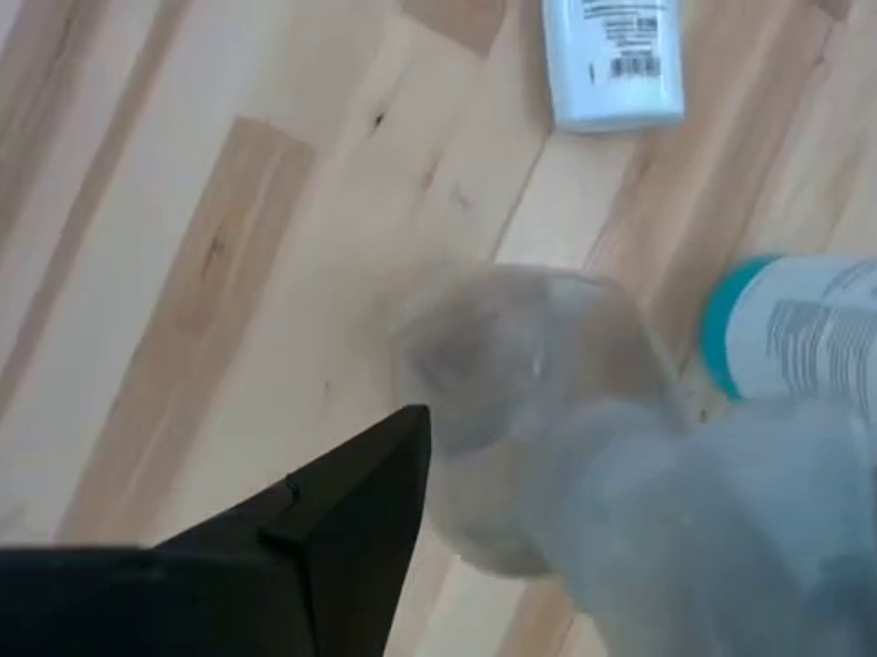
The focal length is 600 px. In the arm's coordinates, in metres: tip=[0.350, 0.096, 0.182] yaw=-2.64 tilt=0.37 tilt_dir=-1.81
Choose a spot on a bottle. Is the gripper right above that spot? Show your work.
Bottle: at (614, 37)
Going straight down, the gripper lands at: (444, 337)
Offset right in the image ≈ 0.072 m
Offset up in the image ≈ 0.136 m
Image right, in the arm's axes = (cos(yaw), sin(yaw)) = (cos(-2.64), sin(-2.64)) = (-0.877, -0.481)
Image up, in the arm's axes = (-sin(yaw), cos(yaw)) = (0.481, -0.877)
Move = offset right × image right + offset up × image up = 0.072 × (-0.877, -0.481) + 0.136 × (0.481, -0.877) = (0.002, -0.154) m
New position = tip + move = (0.350, 0.096) + (0.002, -0.154) = (0.352, -0.058) m
Distance to move = √(0.002² + (-0.154)²) = 0.154 m
Lined up (within 0.02 m)? 0.154 ≥ 0.02, so no
